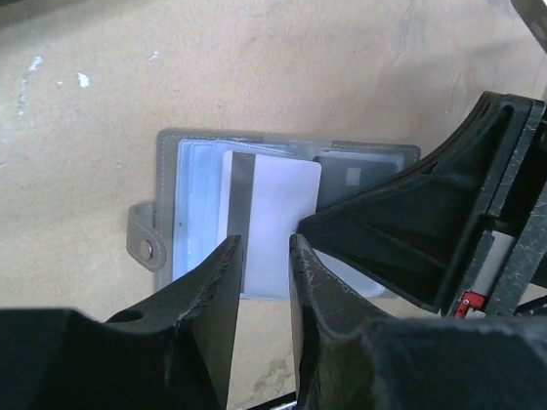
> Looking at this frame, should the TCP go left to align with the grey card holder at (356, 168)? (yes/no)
no
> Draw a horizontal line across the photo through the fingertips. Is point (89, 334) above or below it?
below
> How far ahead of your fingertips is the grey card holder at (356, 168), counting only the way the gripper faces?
3.1 inches
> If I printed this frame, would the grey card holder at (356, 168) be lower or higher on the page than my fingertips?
higher
